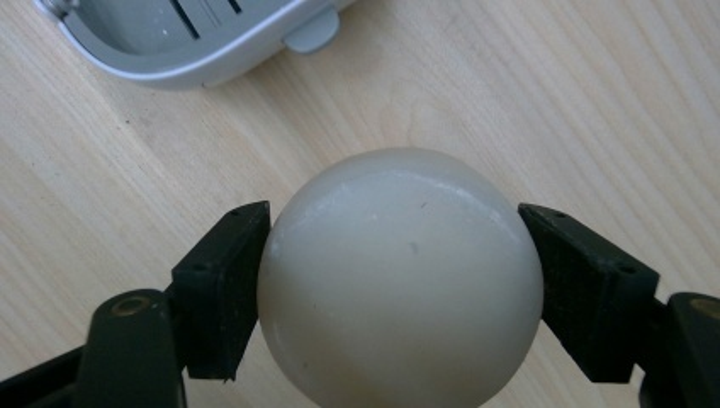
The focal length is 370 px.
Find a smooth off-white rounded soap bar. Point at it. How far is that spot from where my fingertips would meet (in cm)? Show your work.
Where the fingertips would meet: at (388, 232), depth: about 11.2 cm
Smooth off-white rounded soap bar: at (401, 276), depth: about 7.7 cm
Forward = object depth - fingertip depth = 7.7 - 11.2 = -3.5 cm
Right of the fingertips: about 0.0 cm
Down from the fingertips: about 0.7 cm
Distance = sqrt(forward^2 + right^2 + down^2) = sqrt((-3.5)^2 + 0.0^2 + 0.7^2) = 3.6 cm
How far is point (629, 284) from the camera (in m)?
0.067
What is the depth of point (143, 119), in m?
0.160
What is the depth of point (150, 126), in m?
0.161
